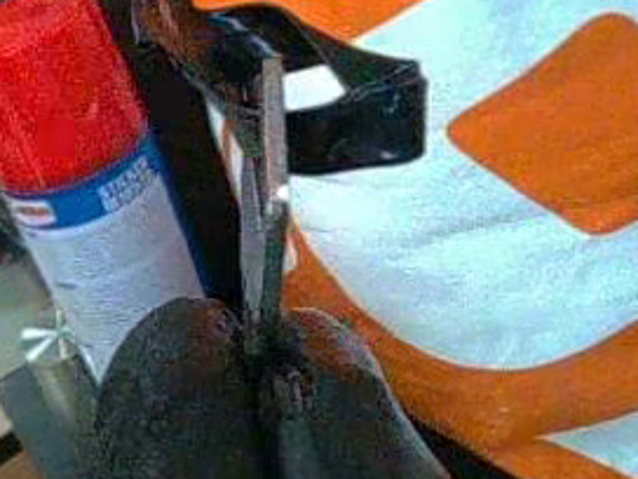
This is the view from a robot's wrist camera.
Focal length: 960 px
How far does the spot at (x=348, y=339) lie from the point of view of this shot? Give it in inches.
The spot at (x=348, y=339) sits about 4 in away.
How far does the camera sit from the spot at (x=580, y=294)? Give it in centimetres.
It's about 29 cm away.
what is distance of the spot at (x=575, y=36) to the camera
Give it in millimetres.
251 mm from the camera.
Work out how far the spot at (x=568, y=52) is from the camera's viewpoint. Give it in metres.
Its depth is about 0.25 m.
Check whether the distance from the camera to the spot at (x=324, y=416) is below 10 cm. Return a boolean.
True
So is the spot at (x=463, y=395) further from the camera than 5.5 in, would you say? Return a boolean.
True
